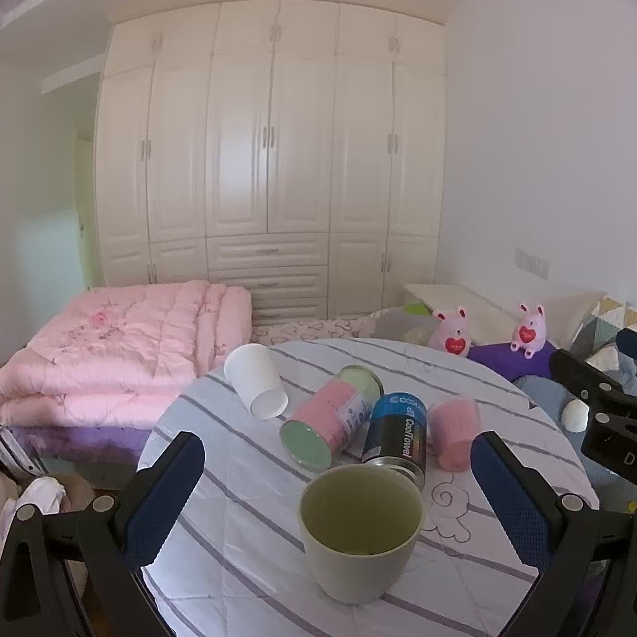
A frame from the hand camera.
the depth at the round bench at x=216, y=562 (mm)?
211 mm.
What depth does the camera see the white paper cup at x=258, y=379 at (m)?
0.387 m.
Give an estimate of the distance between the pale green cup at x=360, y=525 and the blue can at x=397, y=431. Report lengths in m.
0.102 m.
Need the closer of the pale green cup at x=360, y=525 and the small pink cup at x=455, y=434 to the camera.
The pale green cup.
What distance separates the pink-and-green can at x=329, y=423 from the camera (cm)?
31.3 cm.
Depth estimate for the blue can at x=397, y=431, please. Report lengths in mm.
298 mm.
